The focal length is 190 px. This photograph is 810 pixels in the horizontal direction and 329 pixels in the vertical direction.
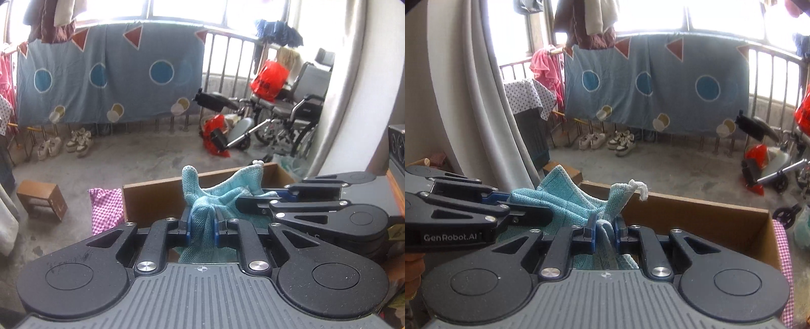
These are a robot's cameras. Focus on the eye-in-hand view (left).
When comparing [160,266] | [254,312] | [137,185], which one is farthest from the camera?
[137,185]

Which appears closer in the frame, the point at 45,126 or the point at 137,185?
the point at 137,185

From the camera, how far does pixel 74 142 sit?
4.459 feet

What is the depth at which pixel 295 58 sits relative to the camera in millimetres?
1699

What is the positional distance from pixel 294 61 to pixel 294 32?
0.72m

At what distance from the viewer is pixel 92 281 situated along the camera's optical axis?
45mm

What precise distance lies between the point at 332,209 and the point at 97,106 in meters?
1.73

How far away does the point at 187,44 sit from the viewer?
1.36 metres

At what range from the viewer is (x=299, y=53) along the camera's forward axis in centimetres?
165.7

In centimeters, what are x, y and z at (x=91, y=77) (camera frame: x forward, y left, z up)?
(123.4, 91.4, 73.6)

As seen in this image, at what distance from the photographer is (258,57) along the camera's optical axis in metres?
1.61

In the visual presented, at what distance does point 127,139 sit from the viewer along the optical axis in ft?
5.35

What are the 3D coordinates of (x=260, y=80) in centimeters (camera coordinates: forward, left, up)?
(130.0, -43.6, 66.3)

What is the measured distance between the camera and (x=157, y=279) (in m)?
0.05

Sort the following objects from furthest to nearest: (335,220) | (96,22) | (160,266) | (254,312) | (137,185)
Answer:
(96,22) > (137,185) > (335,220) > (160,266) > (254,312)

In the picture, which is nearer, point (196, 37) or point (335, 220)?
point (335, 220)

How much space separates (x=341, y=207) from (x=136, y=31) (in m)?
1.65

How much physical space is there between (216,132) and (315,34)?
158.1cm

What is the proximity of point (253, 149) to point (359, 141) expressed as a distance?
106.3 centimetres

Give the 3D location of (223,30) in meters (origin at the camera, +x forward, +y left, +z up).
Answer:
(1.374, -0.180, 1.219)

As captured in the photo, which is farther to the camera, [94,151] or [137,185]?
[94,151]

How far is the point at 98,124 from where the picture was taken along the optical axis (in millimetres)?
1536

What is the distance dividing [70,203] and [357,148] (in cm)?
171.2
